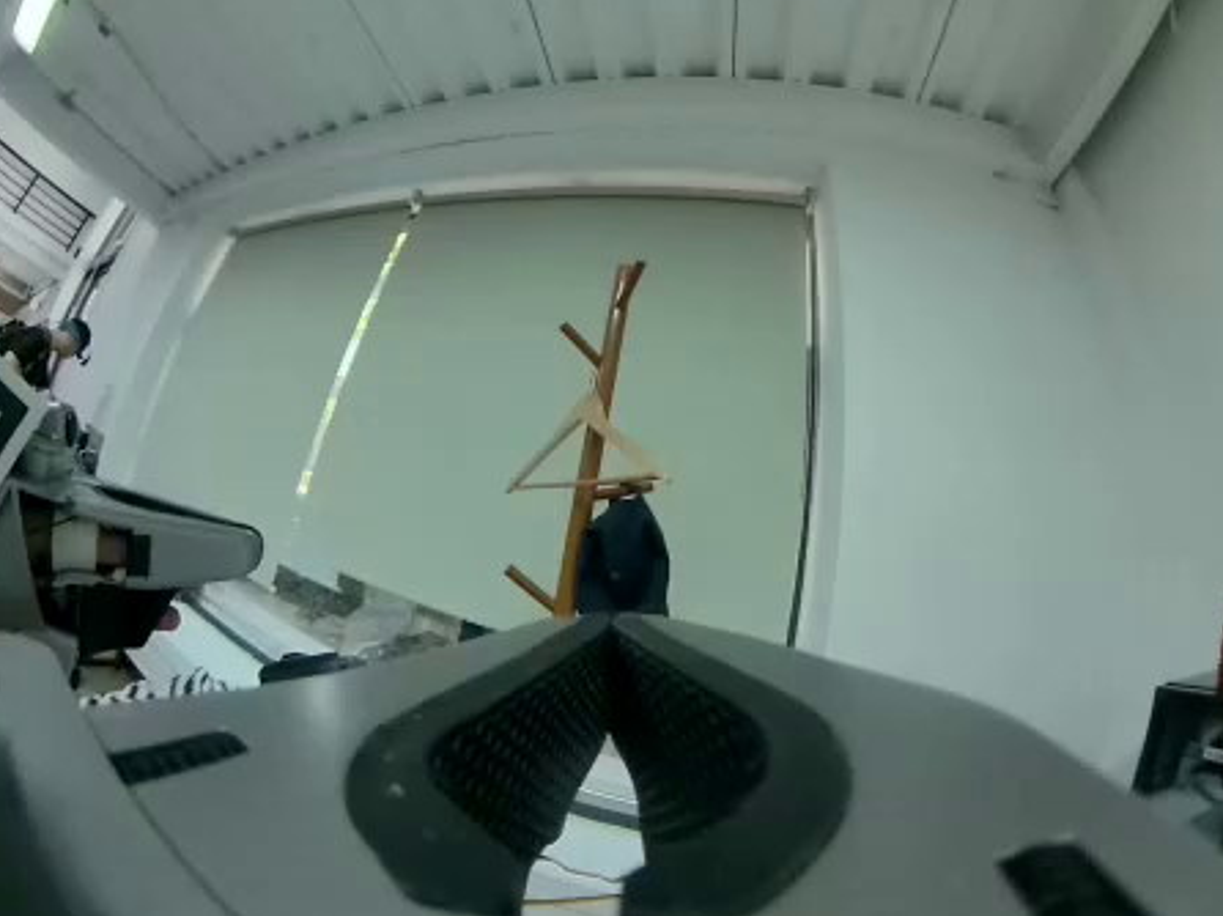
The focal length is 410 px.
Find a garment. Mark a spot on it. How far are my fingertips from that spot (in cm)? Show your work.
Where the fingertips would meet: at (577, 612), depth ≈ 10.7 cm
Garment: at (626, 558), depth ≈ 56.9 cm
Ahead = object depth - fingertip depth = 56.9 - 10.7 = 46.2 cm
Right of the fingertips ≈ 3.9 cm
Down from the fingertips ≈ 14.6 cm
Straight-line distance = √(ahead² + right² + down²) = √(46.2² + 3.9² + 14.6²) = 48.6 cm
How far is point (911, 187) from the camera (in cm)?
114.6
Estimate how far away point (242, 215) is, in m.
2.114
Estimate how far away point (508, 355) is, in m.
1.463
